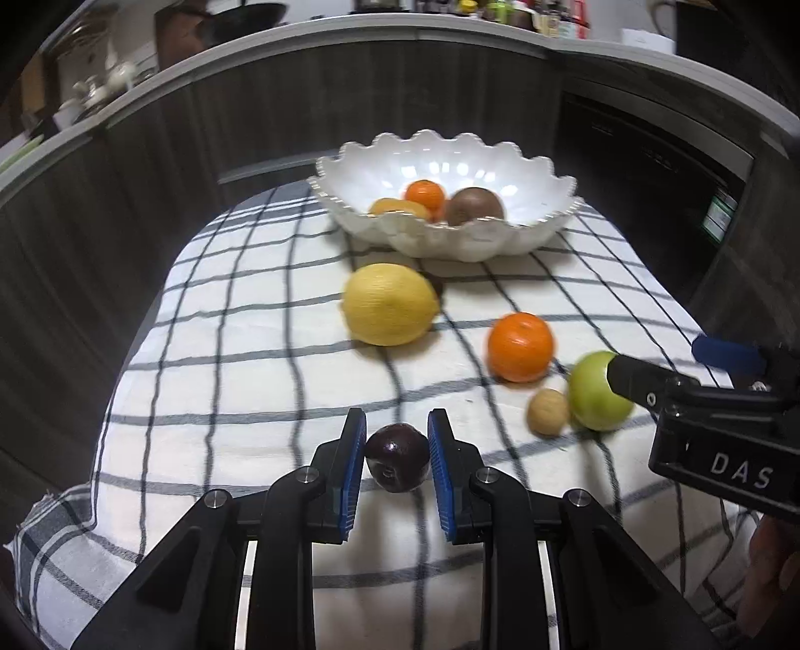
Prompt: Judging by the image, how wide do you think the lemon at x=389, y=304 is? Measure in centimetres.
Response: 6.3 centimetres

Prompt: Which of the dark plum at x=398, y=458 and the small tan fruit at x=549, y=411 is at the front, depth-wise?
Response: The dark plum

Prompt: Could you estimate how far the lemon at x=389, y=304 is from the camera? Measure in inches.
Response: 7.1 inches

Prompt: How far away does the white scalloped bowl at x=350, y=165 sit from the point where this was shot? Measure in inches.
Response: 13.2 inches

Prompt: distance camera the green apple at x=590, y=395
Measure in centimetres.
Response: 14.4 centimetres

